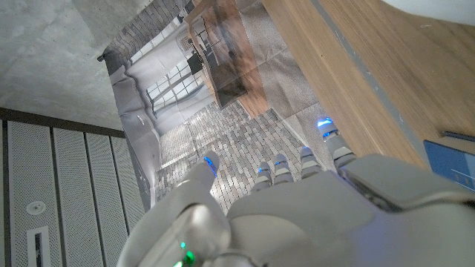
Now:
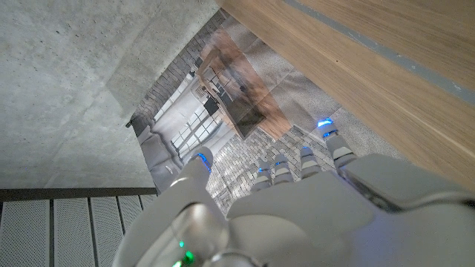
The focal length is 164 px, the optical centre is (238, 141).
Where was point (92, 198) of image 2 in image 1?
[55, 129]
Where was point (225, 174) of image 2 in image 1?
[197, 138]
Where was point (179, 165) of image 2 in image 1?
[152, 119]
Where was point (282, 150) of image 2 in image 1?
[255, 129]
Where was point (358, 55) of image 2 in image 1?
[339, 58]
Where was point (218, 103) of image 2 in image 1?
[203, 63]
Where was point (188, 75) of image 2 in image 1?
[175, 19]
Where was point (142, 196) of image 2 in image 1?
[112, 138]
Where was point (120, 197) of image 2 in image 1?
[88, 134]
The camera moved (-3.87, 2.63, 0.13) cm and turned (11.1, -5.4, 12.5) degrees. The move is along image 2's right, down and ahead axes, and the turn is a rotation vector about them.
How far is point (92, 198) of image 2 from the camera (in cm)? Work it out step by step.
In image 1: (55, 129)
Lens distortion: small, but non-square pixels can throw off triangulation
Estimated depth ≈ 126.5 cm
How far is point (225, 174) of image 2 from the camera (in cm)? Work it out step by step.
In image 1: (197, 138)
Lens distortion: small
Corrected for the turn = (197, 138) rotated by (-11.1, 5.4, -12.5) degrees = (216, 177)
Disparity in x = 216 - 225 = -9 px, too small to triangulate
Estimated depth ≈ 67.7 cm
